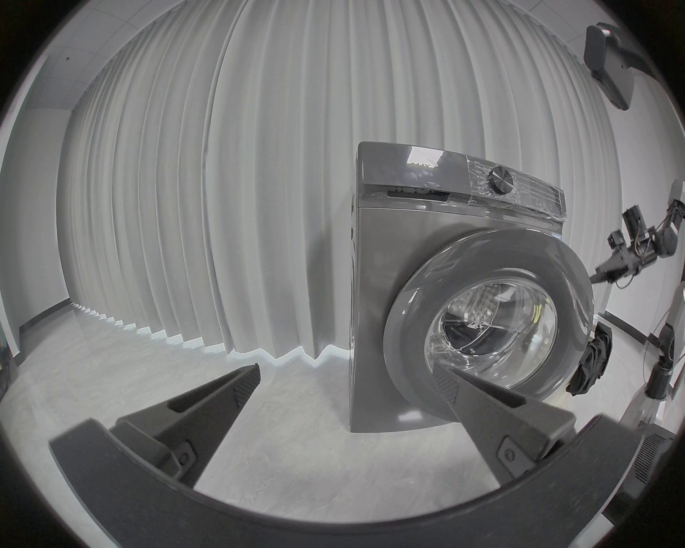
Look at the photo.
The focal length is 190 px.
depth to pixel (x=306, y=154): 63.9 centimeters
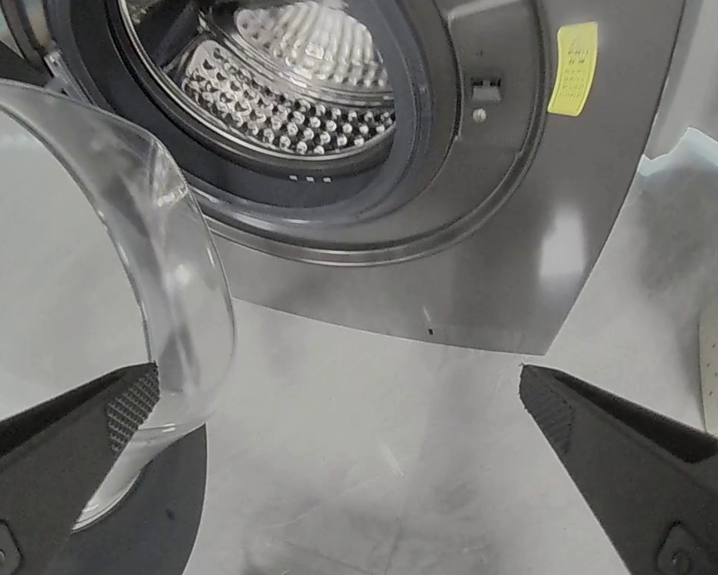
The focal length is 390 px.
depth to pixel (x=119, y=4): 24.7 centimeters
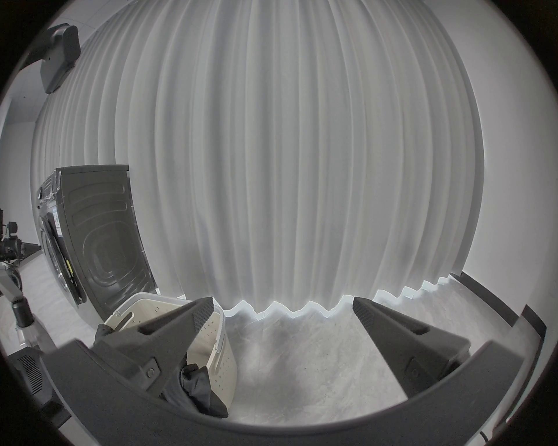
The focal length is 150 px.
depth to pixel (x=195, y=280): 75.6 centimeters
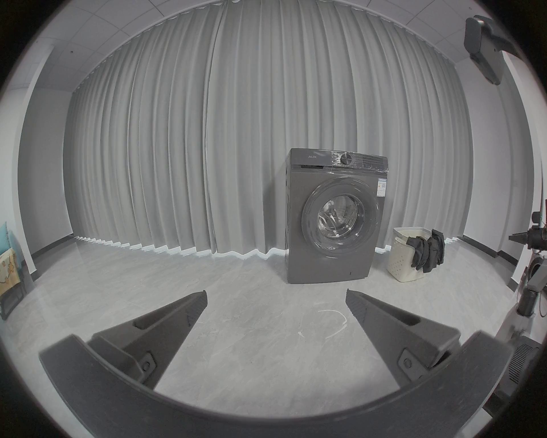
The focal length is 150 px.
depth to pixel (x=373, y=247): 86.1 centimeters
